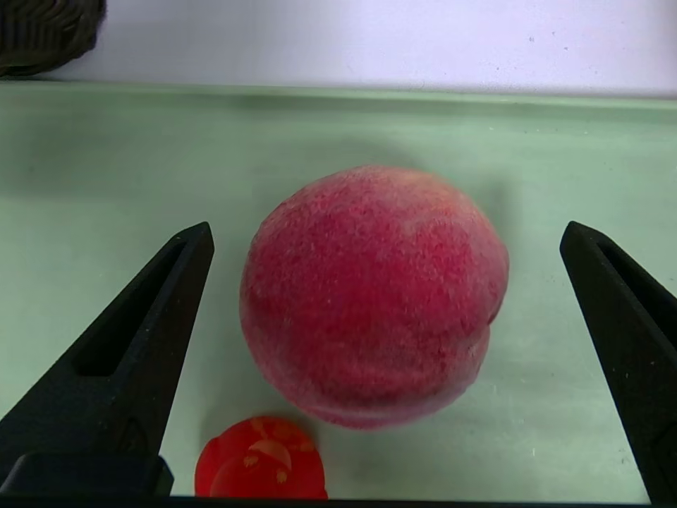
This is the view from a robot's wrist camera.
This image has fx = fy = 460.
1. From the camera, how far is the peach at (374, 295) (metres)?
0.092
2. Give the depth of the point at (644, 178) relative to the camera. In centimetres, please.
16.2
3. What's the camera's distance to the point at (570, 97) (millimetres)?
164
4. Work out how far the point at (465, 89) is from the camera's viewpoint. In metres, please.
0.168
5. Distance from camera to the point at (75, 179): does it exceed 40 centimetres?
No.
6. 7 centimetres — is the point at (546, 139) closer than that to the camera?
No.
